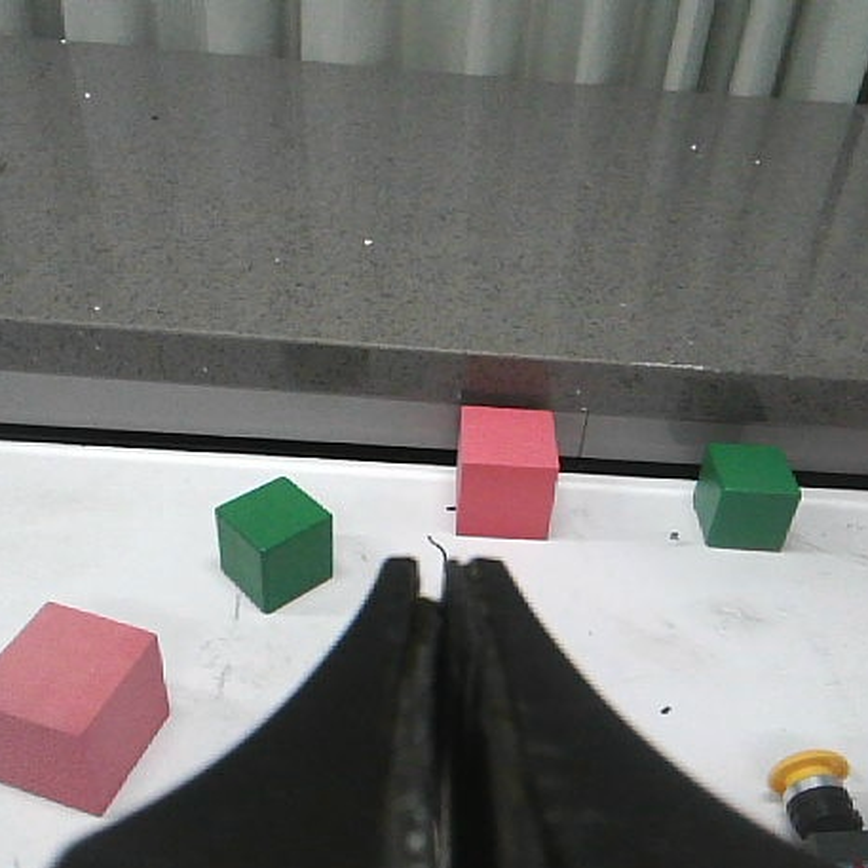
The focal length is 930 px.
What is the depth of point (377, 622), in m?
0.101
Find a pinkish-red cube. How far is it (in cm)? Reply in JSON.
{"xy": [69, 703], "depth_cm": 40.3}
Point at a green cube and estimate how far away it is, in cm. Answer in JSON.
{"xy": [276, 532], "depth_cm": 51.3}
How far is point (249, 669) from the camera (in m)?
0.496
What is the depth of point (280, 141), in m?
0.878
